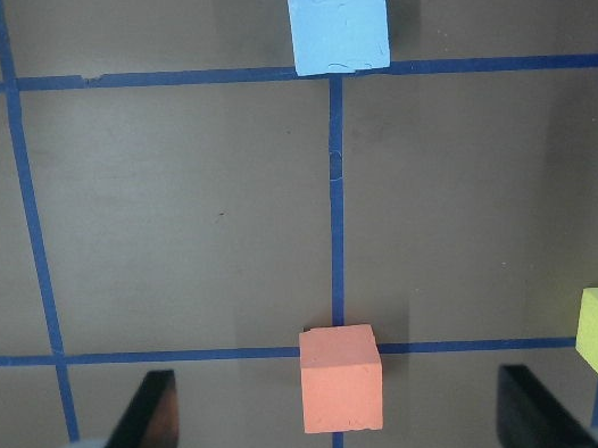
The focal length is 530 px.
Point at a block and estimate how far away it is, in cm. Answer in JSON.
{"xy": [341, 370], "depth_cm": 39.6}
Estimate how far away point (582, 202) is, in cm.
42.2
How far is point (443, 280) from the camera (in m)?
0.442
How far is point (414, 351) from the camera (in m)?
0.462
